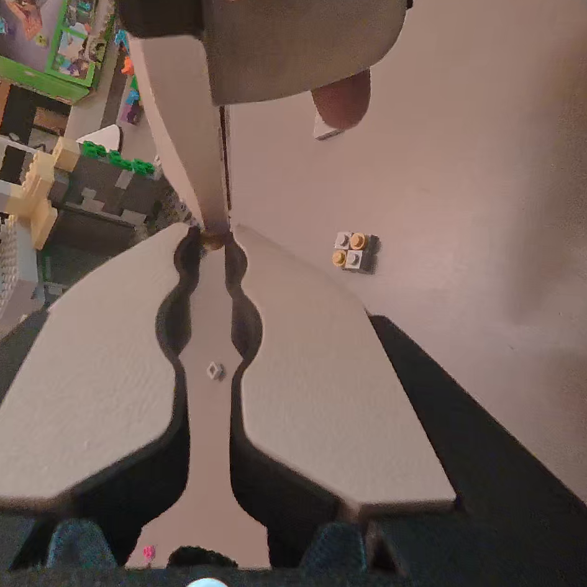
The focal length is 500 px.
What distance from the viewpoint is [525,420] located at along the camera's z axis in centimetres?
17.0

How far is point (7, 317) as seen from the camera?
0.311 meters

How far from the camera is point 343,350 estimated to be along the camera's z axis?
90 millimetres

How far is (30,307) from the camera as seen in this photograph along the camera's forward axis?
0.314 metres

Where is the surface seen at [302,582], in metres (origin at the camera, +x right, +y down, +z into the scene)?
(0.000, 0.030, 0.054)

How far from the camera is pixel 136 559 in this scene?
313 millimetres

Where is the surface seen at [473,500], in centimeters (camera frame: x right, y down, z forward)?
(2.2, 2.6, 7.0)

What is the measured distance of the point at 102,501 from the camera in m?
0.063

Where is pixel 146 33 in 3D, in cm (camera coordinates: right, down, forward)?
(-2.8, -5.0, 9.0)

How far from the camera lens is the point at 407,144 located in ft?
0.722

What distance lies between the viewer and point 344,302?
0.333 feet

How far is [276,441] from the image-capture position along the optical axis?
7.2 cm
